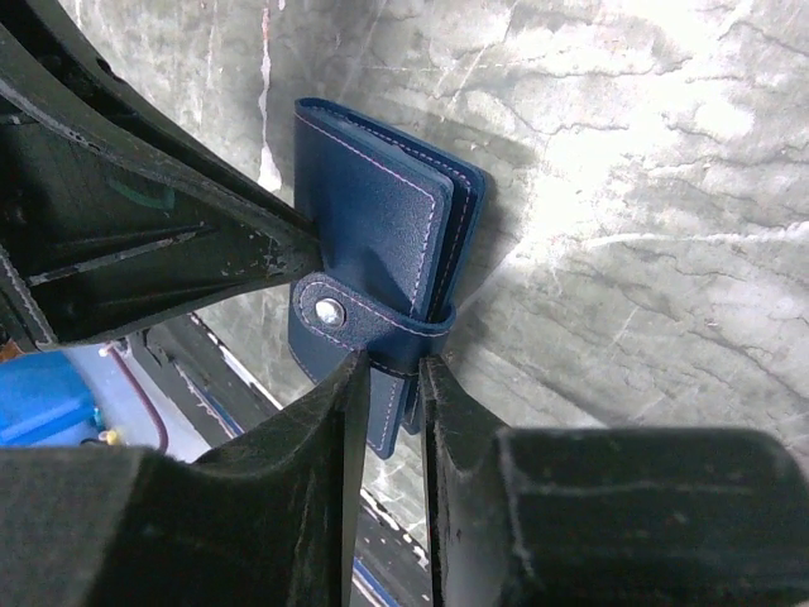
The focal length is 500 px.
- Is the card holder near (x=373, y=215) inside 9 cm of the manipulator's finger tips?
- Yep.
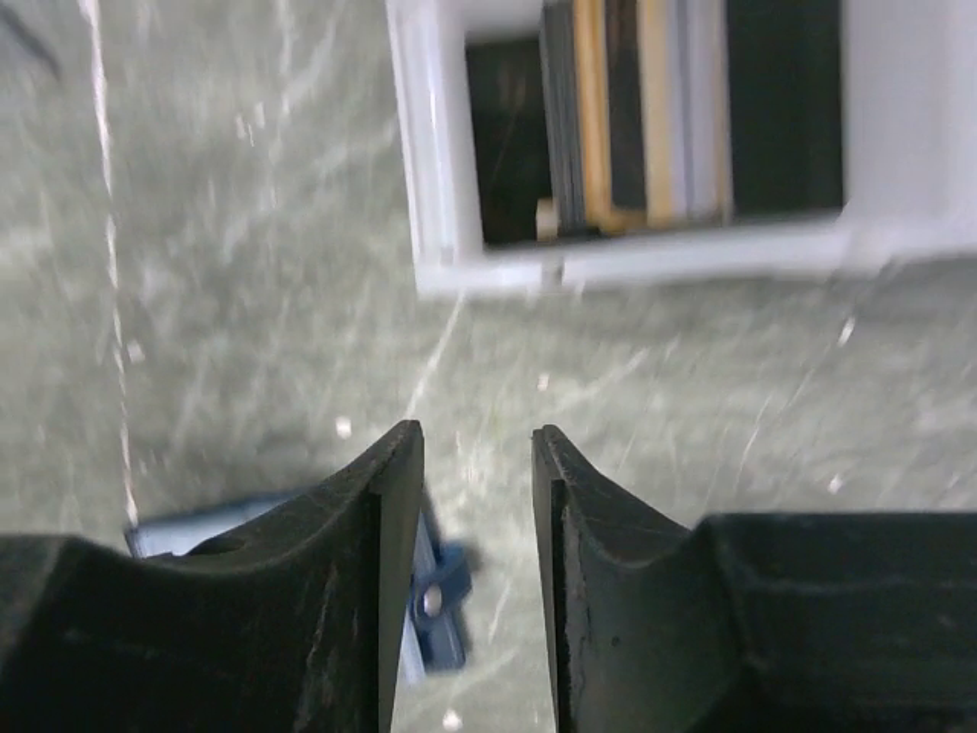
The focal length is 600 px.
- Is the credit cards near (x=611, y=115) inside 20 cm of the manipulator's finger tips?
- Yep.
